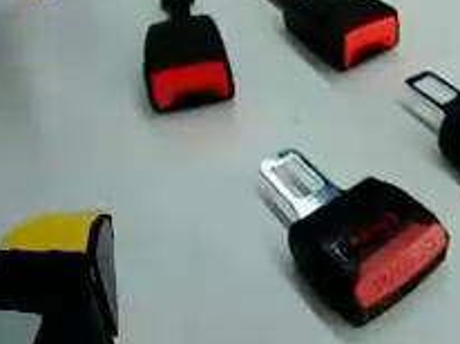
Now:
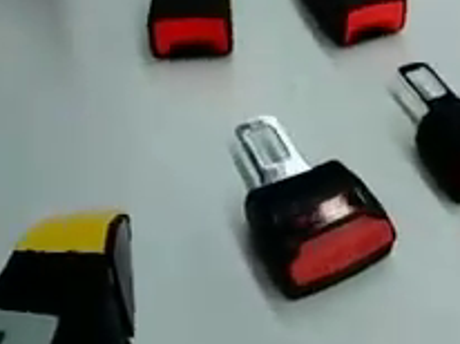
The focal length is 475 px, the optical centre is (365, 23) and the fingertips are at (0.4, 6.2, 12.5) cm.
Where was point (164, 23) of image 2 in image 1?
[161, 75]
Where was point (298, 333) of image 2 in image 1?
out of view
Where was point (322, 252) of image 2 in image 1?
[382, 269]
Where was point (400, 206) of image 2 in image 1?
[443, 209]
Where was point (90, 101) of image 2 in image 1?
[99, 165]
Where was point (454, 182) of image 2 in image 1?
out of view
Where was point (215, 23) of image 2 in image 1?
[214, 67]
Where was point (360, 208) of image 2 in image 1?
[410, 218]
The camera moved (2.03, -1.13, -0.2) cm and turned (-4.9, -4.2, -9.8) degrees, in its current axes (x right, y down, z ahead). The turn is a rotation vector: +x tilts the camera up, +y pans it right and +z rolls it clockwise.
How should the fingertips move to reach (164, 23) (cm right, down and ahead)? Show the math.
Match in image 1: (161, 75)
Lens distortion: large, but it has little effect on this depth
Without the rotation = (161, 75) rotated by (4.9, 4.2, 9.8) degrees = (199, 2)
Parallax in x = 199 − 164 = 35 px
Pixels from centre = 199 − 365 = -166 px
Depth = (focal length × move right − pixels from centre × move ahead) / parallax = (475 × 2.03 − (-166) × (-0.2)) / 35 = (964.25 − 33.2) / 35 = 931.05 / 35 = 26.6 cm
Right of the camera ≈ -12.0 cm
Down from the camera ≈ 0.0 cm
Offset = (right, down, depth) − fingertips = (-12.0, 0.0, 26.6) − (0.4, 6.2, 12.5) = (-12.4, -6.2, 14.1) cm
Would closing now pinch that exact spot? no
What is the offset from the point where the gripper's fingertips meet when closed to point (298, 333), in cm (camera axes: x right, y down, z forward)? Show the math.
Match in image 1: out of view, so can't triangulate
Depth by eye ≈ 15.7 cm
Right of the camera ≈ -2.7 cm
Down from the camera ≈ 12.2 cm
Offset = (right, down, depth) − fingertips = (-2.7, 12.2, 15.7) − (0.4, 6.2, 12.5) = (-3.1, 6.0, 3.2) cm
Would closing now pinch that exact spot? no
